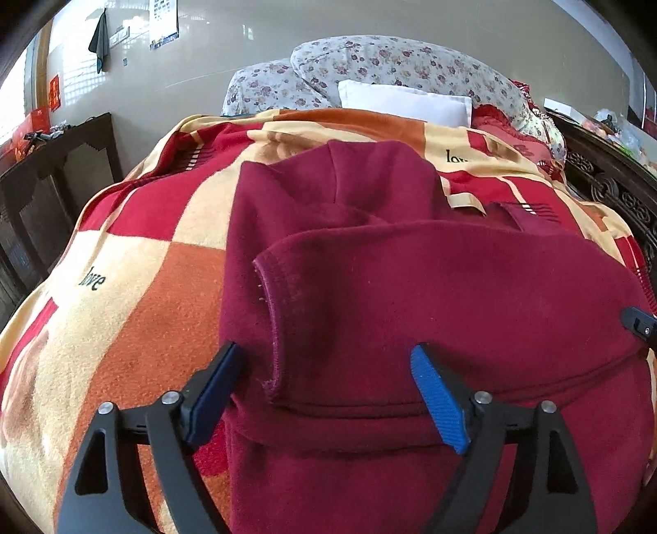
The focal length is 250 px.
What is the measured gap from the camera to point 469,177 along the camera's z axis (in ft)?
1.017

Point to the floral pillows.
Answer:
[390, 61]

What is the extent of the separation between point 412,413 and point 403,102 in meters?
0.725

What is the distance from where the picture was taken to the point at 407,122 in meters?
0.353

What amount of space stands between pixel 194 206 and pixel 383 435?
20.5 cm

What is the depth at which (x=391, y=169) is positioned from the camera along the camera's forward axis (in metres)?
0.166

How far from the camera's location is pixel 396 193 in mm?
157

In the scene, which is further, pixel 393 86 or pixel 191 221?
pixel 393 86

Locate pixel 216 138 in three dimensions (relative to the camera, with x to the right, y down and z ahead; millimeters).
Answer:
(-164, -205, 308)

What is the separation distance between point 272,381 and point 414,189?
0.143 m

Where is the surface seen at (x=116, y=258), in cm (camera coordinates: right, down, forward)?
(-18.4, -1.5, 16.4)

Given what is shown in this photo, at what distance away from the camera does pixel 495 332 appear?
10.8cm

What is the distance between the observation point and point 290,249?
11.2 centimetres

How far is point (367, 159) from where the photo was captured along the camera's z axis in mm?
167

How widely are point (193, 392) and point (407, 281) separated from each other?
10.4 cm

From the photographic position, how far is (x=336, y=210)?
0.457ft

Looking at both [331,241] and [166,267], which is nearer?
[331,241]

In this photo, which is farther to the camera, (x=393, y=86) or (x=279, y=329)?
(x=393, y=86)
